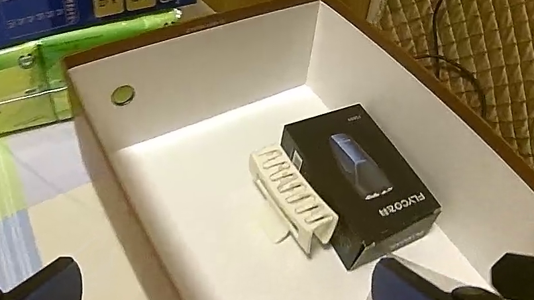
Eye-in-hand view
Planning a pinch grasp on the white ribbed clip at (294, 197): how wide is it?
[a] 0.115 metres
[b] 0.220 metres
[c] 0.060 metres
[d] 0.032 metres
[d] 0.032 metres

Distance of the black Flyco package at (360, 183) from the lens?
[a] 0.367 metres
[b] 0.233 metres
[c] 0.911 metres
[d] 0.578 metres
[a] 0.367 metres

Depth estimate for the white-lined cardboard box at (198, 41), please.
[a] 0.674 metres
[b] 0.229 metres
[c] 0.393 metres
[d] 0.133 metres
[c] 0.393 metres

